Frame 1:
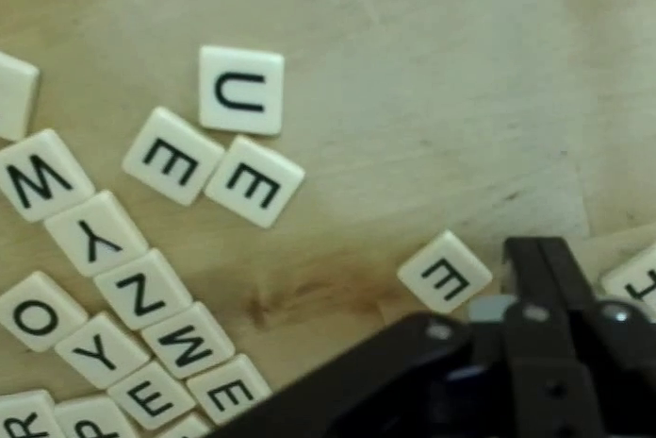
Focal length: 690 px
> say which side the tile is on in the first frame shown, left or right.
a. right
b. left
b. left
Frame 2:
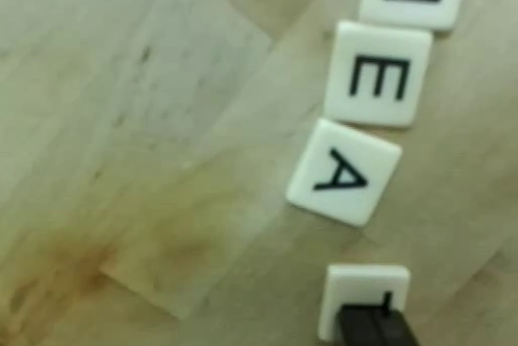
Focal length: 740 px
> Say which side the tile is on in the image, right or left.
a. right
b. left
a. right
